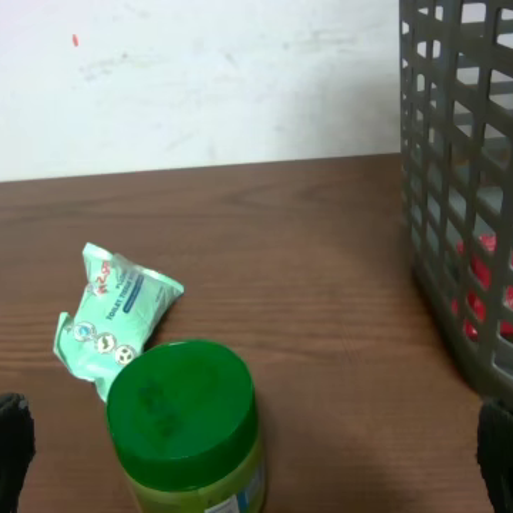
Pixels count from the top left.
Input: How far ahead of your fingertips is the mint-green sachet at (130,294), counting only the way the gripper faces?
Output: 22.0 centimeters
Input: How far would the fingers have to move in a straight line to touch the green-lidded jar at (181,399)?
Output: 11.6 centimeters
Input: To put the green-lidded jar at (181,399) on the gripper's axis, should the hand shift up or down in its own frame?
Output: down
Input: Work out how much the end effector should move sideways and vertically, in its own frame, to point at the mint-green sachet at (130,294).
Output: left: 8.8 centimeters, down: 10.0 centimeters
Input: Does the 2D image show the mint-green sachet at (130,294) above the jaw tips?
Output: yes
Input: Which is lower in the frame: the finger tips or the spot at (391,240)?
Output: the finger tips
